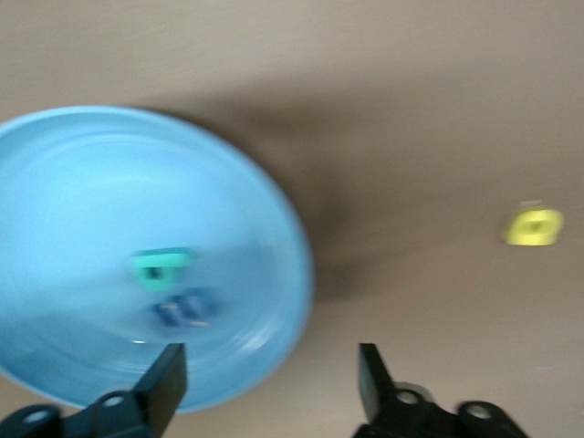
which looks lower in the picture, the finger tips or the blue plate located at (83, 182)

the finger tips

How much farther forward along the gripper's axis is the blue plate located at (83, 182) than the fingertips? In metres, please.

0.028 m

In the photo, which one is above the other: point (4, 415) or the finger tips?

the finger tips

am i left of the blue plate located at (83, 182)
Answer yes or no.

no

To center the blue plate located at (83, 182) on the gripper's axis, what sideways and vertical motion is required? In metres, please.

0.101 m to the left and 0.081 m up

